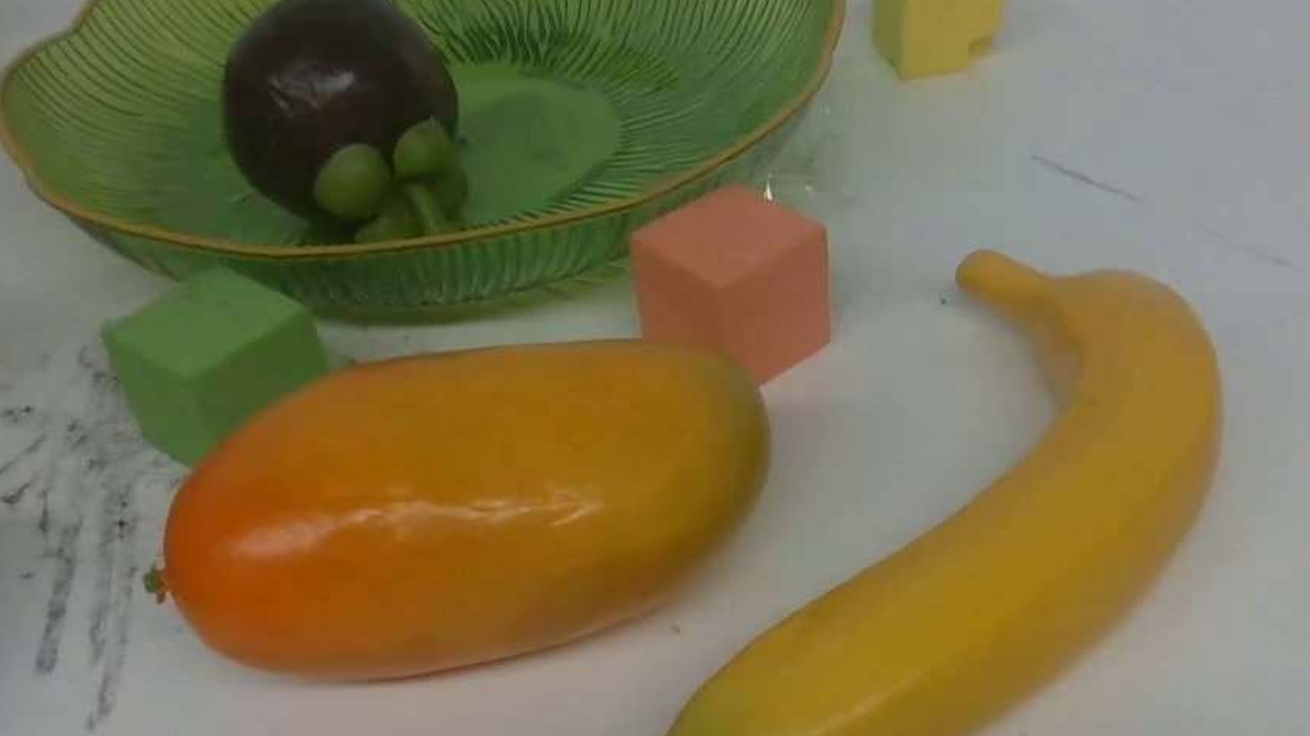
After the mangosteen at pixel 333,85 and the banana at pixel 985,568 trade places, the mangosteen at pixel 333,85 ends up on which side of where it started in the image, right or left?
Right.

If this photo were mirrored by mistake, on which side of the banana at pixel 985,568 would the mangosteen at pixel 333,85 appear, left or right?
Right.

